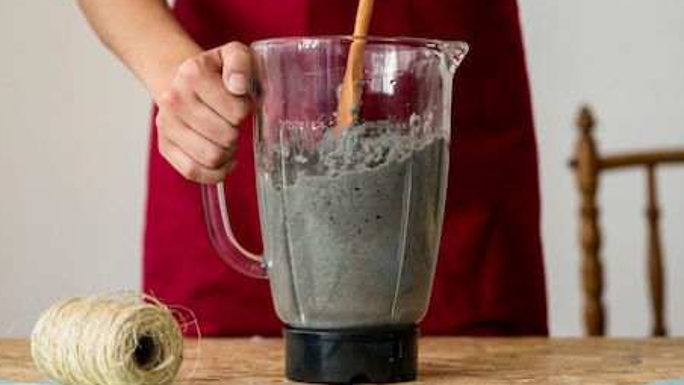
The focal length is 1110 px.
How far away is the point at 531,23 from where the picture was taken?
96.6 inches

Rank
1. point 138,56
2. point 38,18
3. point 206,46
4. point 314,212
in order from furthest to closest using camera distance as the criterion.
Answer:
1. point 38,18
2. point 206,46
3. point 138,56
4. point 314,212

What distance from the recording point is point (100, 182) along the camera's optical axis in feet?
7.82

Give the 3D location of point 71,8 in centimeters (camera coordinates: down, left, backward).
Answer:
(-39, 57, -237)

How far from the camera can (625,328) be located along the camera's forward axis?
246 centimetres

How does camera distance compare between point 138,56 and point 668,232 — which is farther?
point 668,232

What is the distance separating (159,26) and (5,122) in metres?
1.44

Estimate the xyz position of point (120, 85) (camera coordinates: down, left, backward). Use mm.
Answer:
(-228, 473, -2379)

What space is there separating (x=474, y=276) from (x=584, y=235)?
704mm

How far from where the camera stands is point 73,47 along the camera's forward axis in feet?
7.78

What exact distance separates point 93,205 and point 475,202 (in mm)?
1387

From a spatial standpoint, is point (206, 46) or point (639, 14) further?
point (639, 14)

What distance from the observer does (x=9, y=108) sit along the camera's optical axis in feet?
7.73

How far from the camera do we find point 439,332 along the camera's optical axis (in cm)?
117

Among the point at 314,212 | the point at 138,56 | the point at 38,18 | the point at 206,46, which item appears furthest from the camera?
the point at 38,18

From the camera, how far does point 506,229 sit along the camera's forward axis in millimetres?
1182

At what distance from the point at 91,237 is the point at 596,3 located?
3.97 feet

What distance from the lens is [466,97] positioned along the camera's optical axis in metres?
1.18

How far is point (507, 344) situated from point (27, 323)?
150 centimetres

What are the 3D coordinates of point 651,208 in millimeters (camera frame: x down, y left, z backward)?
(28, -536, -1926)

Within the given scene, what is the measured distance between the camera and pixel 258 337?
1154mm

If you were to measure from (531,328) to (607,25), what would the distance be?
1387mm

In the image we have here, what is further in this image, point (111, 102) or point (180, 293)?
point (111, 102)
